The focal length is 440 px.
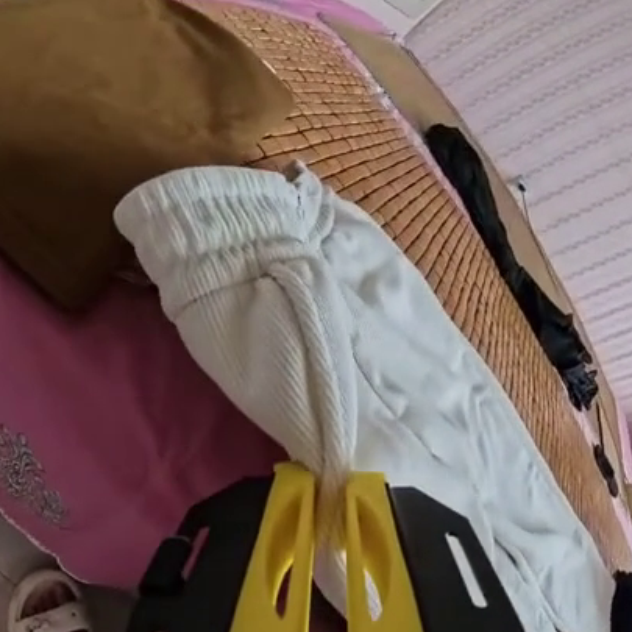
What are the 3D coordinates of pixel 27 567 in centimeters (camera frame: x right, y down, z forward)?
(-49.0, 36.9, 54.8)

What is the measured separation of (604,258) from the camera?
2091 mm

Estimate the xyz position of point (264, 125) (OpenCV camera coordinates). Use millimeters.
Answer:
(-53, -198, 445)

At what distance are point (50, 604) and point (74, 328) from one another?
53.1 cm

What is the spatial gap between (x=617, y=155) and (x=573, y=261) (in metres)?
0.621

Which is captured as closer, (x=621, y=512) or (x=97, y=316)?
(x=97, y=316)

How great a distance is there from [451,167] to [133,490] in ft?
4.009

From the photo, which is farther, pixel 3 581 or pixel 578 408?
pixel 578 408

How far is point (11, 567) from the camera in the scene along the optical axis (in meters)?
0.532

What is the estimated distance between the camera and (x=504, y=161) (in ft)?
6.952

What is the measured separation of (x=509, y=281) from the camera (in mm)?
1161

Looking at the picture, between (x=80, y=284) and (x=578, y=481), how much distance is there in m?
1.213

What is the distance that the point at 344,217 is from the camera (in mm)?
496

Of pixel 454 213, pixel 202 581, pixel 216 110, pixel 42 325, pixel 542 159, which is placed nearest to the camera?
pixel 202 581

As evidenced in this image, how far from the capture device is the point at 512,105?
1977 mm

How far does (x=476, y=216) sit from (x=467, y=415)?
838 millimetres

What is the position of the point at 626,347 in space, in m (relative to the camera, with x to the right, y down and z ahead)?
(1.809, 0.064, 2.213)

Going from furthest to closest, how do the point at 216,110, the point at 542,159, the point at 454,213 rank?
the point at 542,159, the point at 454,213, the point at 216,110

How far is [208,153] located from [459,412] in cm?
40.7

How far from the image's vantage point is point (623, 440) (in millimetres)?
1937

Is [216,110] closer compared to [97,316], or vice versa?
[97,316]

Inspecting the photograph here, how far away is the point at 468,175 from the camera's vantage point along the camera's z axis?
4.129ft

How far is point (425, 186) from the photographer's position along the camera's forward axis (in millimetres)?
980
